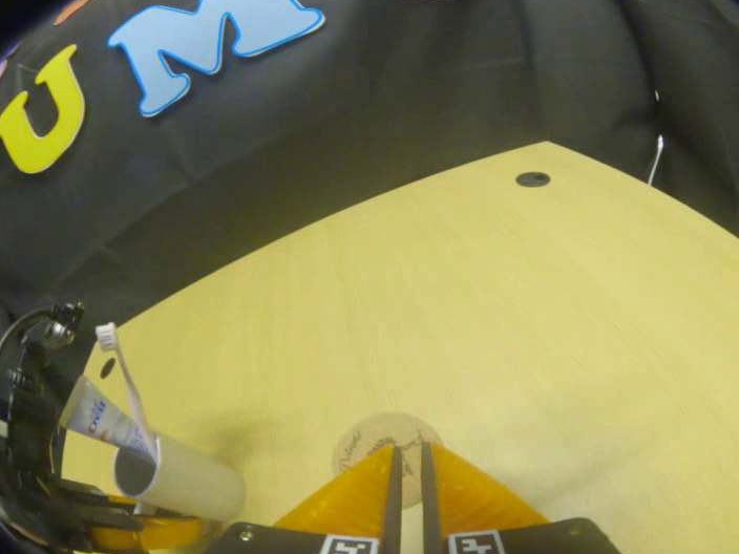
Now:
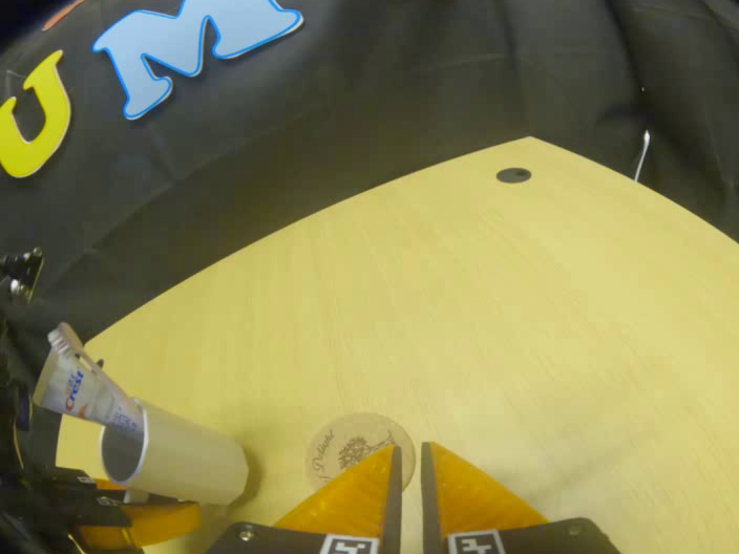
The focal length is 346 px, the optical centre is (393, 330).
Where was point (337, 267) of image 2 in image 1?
[359, 268]
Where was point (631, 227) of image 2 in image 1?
[648, 232]
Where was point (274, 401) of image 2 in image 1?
[299, 401]
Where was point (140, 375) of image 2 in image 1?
[156, 374]
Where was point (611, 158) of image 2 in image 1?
[627, 164]
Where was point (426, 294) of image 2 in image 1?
[451, 296]
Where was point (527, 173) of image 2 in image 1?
[546, 177]
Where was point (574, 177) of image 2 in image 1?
[592, 182]
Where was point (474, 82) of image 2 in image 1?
[493, 86]
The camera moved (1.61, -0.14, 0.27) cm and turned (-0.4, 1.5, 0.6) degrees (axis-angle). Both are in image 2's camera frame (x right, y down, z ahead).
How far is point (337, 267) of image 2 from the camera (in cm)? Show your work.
Same point in image 1: (359, 268)
Lens distortion: too large to triangulate
Depth by eye ≈ 43.3 cm
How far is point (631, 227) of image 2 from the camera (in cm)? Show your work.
Same point in image 1: (648, 232)
Lens distortion: too large to triangulate
Depth by eye ≈ 31.9 cm
